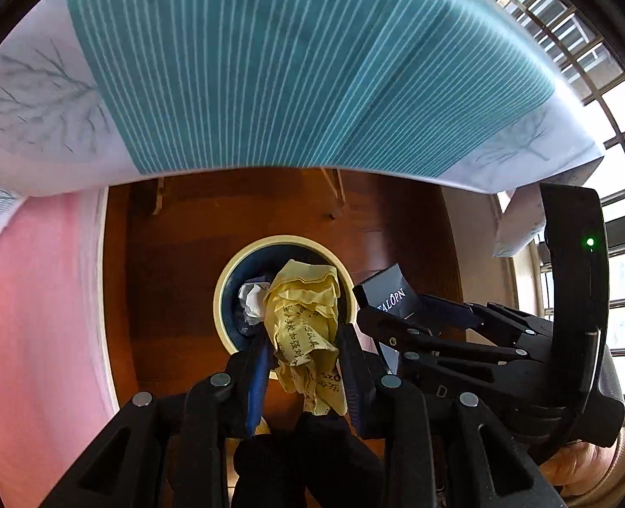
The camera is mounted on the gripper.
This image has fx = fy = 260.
distance camera the point at [228, 228]
Answer:
25.8 in
Range to the point at [188, 184]?
Answer:
25.4 in
distance from camera to the point at [104, 196]?
Answer:
12.8 in
How much distance separates the camera from the point at [213, 267]?
Answer:
24.8 in
How far is the point at [143, 234] from me, looking through this camera?
Answer:
23.2 in
between the point at [203, 264] and the point at [169, 61] which is further from camera
Answer:
the point at [203, 264]
